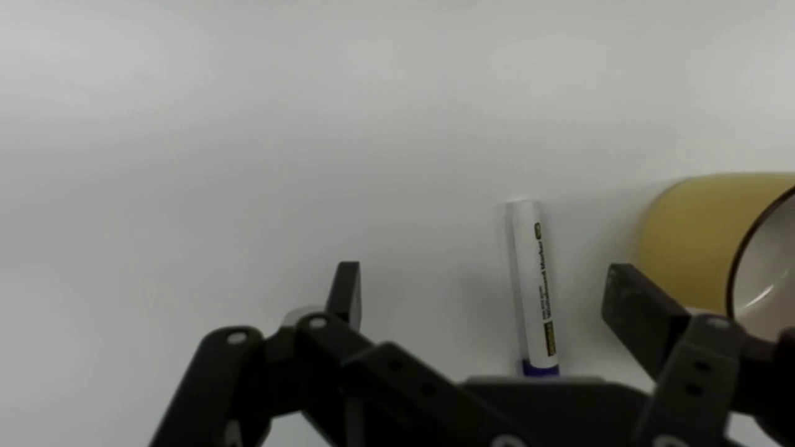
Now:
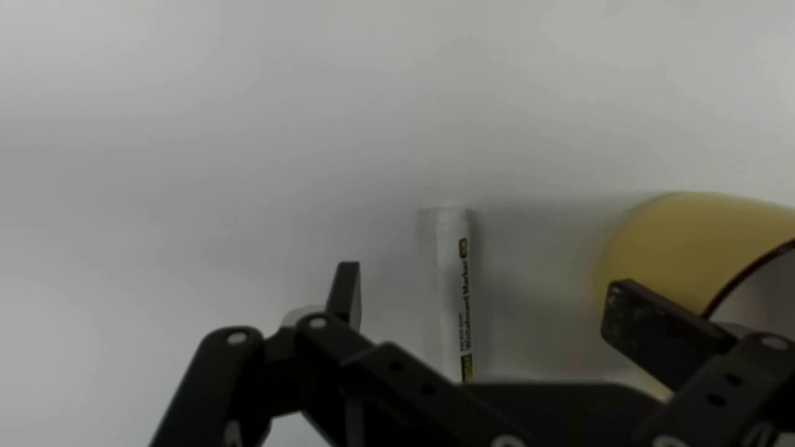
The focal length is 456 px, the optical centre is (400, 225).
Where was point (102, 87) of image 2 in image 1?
[235, 132]
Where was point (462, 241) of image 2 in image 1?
[536, 224]
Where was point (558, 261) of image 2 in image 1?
[613, 237]
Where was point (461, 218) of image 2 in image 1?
[532, 209]
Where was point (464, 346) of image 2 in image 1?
[546, 315]
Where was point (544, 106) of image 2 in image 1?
[588, 113]
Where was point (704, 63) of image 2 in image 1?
[709, 67]
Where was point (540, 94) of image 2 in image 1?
[584, 104]
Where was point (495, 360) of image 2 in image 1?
[570, 329]
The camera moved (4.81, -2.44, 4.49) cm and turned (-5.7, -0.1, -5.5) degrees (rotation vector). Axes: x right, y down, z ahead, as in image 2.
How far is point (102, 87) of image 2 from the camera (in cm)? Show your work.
Same point in image 1: (235, 132)
Lens distortion: small
Corrected for the turn = (235, 132) rotated by (5.7, 0.1, 5.5) degrees = (244, 68)
Disparity in x = 244 − 102 = 142 px
Pixels from centre = 244 − 400 = -156 px
Depth = (focal length × move right − pixels from centre × move ahead) / disparity = (456 × 4.81 − (-156) × 4.49) / 142 = (2193.36 − (-700.44)) / 142 = 2893.8 / 142 = 20.4 cm
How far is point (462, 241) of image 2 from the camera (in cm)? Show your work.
Same point in image 1: (536, 224)
Lens distortion: small
Corrected for the turn = (536, 224) rotated by (5.7, 0.1, 5.5) degrees = (539, 192)
Disparity in x = 539 − 462 = 77 px
Pixels from centre = 539 − 400 = 139 px
Depth = (focal length × move right − pixels from centre × move ahead) / disparity = (456 × 4.81 − 139 × 4.49) / 77 = (2193.36 − 624.11) / 77 = 1569.25 / 77 = 20.4 cm
